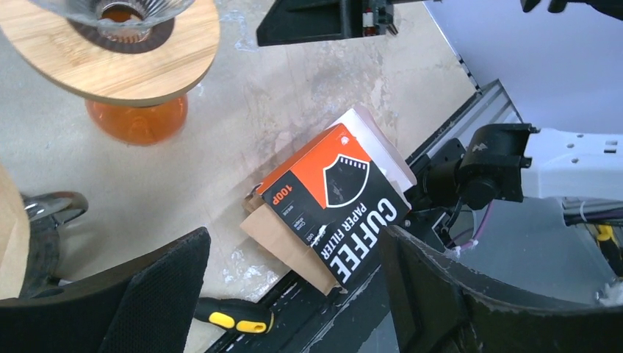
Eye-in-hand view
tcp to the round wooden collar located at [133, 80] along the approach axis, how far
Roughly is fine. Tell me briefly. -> Close to 9 cm.
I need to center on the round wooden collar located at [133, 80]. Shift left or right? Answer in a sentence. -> The answer is left.
